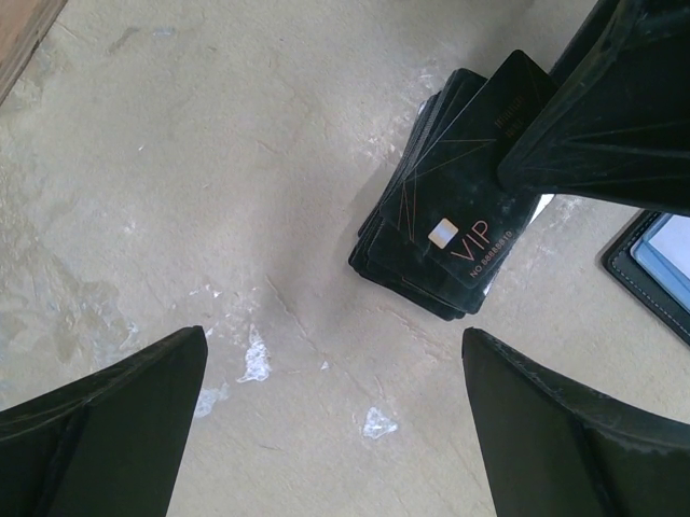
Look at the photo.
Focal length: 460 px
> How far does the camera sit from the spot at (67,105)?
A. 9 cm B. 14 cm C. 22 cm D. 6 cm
C.
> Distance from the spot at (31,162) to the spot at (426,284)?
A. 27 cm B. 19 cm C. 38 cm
B.
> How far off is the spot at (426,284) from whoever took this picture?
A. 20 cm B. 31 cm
A.
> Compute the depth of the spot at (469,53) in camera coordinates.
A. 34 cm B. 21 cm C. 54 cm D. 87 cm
B.
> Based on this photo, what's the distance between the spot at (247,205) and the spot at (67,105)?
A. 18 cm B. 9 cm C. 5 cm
B.
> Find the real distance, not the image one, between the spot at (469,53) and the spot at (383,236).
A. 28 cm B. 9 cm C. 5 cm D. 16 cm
B.
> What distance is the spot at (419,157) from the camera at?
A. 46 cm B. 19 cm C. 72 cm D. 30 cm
B.
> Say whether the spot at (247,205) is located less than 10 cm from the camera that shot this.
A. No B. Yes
A.
